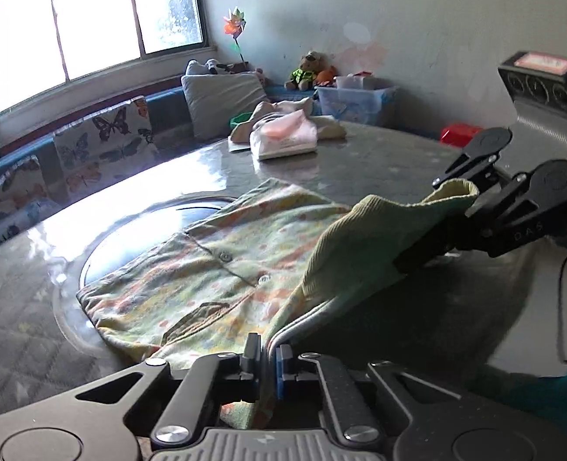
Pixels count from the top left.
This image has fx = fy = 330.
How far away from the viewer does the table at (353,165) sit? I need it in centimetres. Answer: about 56.0 cm
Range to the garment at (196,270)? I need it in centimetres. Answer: about 34.8 cm
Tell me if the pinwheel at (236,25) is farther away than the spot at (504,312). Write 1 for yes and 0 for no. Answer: 1
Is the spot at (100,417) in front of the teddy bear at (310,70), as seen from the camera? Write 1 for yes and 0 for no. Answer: 1
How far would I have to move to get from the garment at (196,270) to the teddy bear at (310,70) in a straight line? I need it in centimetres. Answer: about 211.0 cm
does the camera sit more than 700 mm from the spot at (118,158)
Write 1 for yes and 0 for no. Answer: 1
